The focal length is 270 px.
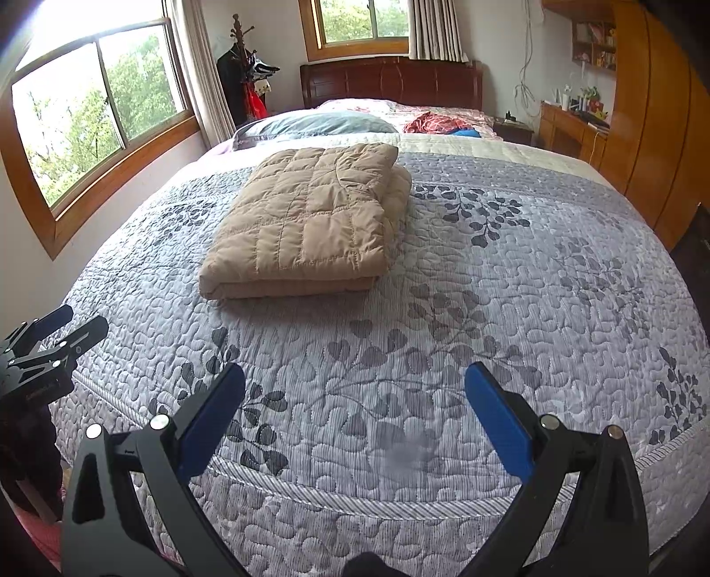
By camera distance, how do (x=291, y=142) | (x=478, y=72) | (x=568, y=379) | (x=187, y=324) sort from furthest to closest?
(x=478, y=72) → (x=291, y=142) → (x=187, y=324) → (x=568, y=379)

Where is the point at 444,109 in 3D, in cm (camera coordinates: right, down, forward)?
(81.3, -168.8, 202.5)

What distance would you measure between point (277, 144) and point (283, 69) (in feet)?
7.44

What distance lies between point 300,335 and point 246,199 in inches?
8.15

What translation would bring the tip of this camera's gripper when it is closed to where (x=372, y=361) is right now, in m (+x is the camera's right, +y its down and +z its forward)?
(0.013, 0.024, 0.104)

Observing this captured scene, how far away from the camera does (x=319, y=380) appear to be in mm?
226

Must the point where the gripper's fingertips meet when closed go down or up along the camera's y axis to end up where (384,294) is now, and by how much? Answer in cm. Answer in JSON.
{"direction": "up", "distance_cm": 3.3}

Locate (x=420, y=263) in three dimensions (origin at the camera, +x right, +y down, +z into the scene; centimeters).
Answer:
(7.3, -3.2, 30.6)

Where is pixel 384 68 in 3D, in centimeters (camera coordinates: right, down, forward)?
(26.4, -216.9, 198.0)

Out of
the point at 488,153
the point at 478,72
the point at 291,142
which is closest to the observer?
the point at 488,153

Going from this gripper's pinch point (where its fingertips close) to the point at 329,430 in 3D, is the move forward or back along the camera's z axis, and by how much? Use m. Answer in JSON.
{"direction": "forward", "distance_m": 0.067}

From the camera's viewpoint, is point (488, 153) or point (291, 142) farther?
point (291, 142)

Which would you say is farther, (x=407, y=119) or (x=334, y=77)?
(x=334, y=77)

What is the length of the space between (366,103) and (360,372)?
2491 mm

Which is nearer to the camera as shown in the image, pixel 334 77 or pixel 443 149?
pixel 443 149

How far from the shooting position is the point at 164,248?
400 millimetres

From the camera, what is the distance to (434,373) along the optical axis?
22.0cm

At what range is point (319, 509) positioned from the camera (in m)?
0.15

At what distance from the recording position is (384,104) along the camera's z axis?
2.01 meters

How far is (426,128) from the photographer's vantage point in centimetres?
147.5

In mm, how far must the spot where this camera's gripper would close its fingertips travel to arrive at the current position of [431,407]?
109

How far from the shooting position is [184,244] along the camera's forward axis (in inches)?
15.58

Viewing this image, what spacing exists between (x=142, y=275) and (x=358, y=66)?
108.70 inches

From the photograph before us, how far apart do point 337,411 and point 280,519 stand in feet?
0.35

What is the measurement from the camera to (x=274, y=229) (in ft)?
0.91

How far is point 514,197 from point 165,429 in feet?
1.75

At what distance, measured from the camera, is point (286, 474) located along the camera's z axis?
17.3cm
